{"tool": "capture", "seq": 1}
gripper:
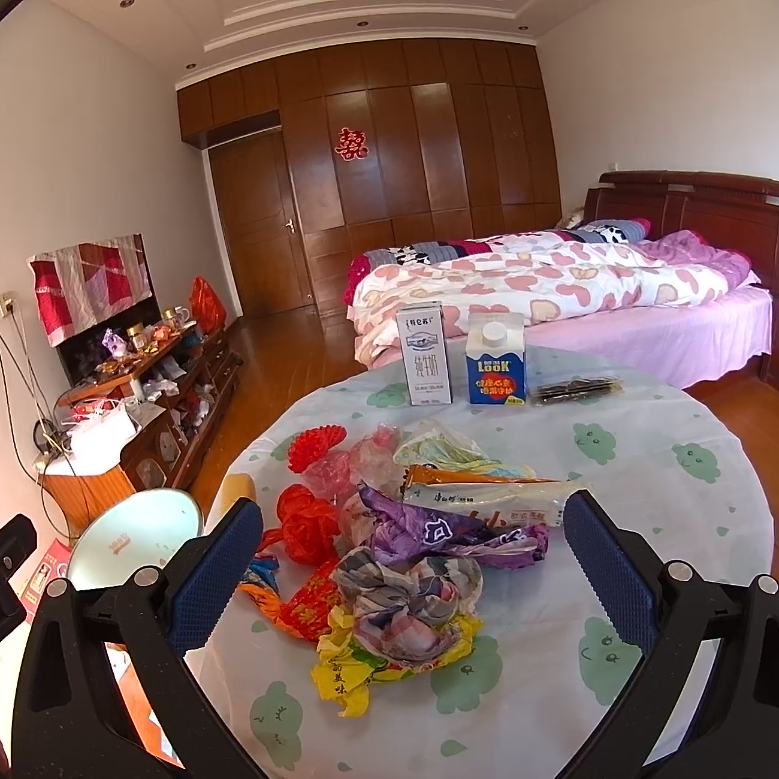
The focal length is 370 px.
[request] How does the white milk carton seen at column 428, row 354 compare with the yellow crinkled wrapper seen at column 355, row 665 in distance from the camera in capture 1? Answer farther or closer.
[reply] farther
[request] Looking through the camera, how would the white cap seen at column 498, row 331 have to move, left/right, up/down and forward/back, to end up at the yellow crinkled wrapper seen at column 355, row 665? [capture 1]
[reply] left 13.5 cm, down 22.4 cm, back 26.5 cm
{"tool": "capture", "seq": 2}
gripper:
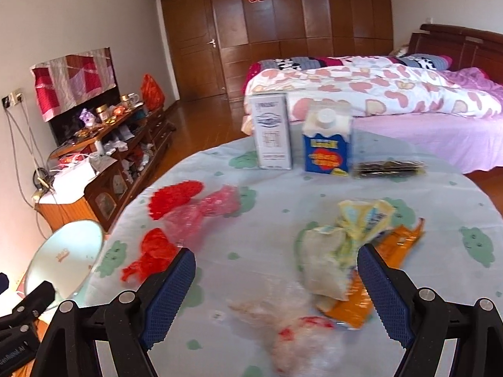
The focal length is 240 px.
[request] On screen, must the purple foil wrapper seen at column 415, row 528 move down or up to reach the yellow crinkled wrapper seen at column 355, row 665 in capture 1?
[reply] down
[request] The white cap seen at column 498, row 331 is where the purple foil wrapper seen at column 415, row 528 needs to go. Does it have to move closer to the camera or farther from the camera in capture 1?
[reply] farther
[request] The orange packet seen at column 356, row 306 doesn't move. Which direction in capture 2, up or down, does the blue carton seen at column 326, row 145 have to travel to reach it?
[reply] down
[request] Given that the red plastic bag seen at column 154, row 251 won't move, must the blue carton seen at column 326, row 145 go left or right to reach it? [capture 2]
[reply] left
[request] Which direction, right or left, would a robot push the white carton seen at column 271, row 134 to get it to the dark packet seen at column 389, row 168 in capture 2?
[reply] right
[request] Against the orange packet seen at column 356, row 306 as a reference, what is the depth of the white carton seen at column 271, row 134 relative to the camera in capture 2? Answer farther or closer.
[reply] farther
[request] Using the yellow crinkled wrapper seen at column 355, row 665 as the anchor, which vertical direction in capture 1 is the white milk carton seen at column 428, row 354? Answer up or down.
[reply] up
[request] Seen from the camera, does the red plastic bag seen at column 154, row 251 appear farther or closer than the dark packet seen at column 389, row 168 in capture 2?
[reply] closer
